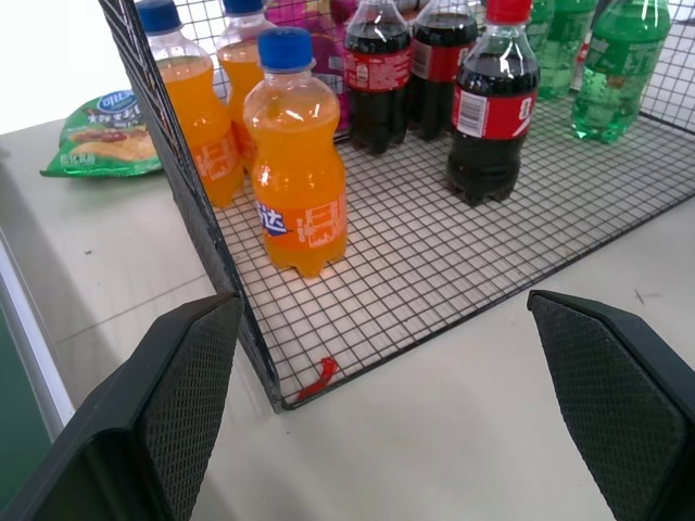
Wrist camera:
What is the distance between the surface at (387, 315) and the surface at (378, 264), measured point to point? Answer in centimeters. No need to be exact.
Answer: About 5 centimeters
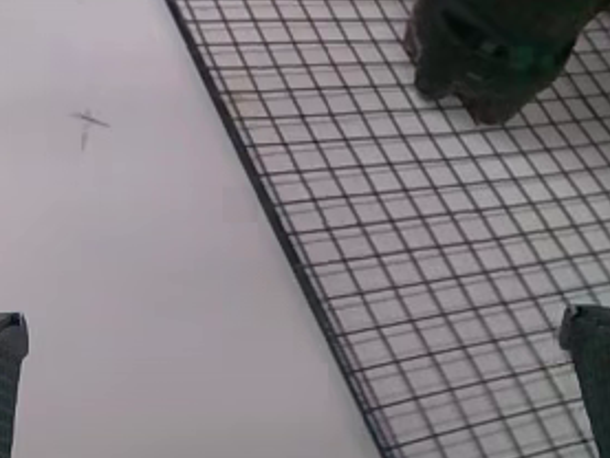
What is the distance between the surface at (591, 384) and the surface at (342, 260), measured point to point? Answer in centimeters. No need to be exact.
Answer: About 18 centimeters
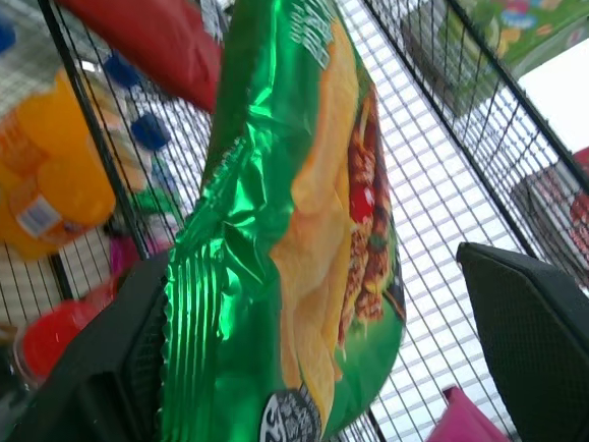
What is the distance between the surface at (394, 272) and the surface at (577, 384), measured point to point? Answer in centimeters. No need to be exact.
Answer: About 9 centimeters
